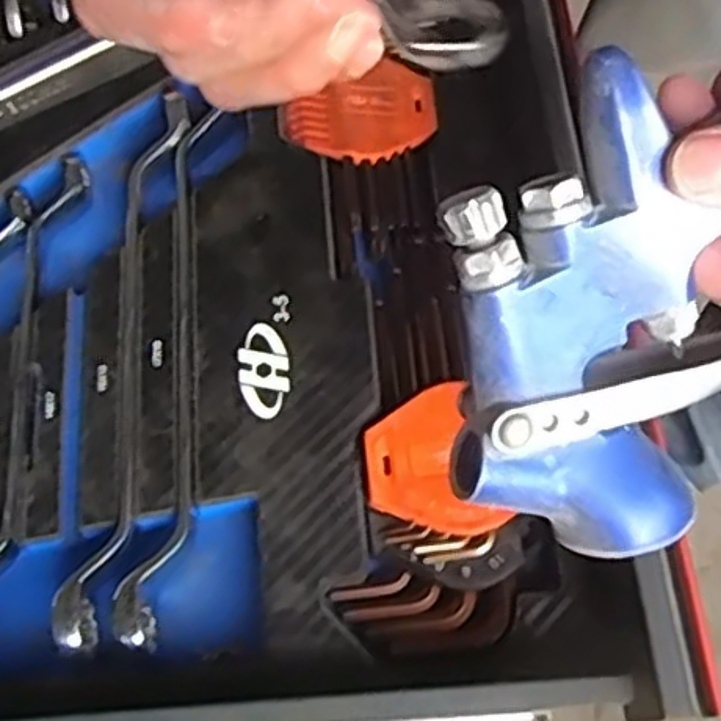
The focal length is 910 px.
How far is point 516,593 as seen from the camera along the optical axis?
1.088 ft

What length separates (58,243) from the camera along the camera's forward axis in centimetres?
39.9

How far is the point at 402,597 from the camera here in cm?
33.4

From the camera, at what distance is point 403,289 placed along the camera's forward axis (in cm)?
38.2

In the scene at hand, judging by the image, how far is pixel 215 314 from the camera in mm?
367

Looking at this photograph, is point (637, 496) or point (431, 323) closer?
point (637, 496)

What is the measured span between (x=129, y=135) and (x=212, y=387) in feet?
0.449

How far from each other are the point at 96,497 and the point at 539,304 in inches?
7.61

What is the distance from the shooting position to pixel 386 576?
33.8cm

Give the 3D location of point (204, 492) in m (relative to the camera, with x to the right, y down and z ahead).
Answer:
(-0.059, 0.050, 0.340)

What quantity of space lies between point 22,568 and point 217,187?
0.174m

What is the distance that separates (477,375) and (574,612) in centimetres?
13.5

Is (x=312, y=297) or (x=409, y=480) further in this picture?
(x=312, y=297)

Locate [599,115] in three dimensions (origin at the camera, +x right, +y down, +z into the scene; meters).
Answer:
(0.056, -0.057, 0.216)

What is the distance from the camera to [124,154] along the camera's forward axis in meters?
0.416

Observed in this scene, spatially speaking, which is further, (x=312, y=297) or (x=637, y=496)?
(x=312, y=297)

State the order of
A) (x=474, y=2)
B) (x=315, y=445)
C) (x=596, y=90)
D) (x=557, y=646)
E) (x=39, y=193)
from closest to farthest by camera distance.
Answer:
(x=596, y=90), (x=474, y=2), (x=557, y=646), (x=315, y=445), (x=39, y=193)

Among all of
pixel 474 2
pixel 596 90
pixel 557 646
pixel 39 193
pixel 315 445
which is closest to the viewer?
pixel 596 90

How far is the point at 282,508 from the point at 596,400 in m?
0.147

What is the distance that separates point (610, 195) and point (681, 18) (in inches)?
16.31

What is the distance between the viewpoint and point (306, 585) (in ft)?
1.071

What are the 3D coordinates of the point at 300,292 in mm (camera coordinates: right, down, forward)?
(-25, -28, 373)

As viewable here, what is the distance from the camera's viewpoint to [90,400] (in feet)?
1.150
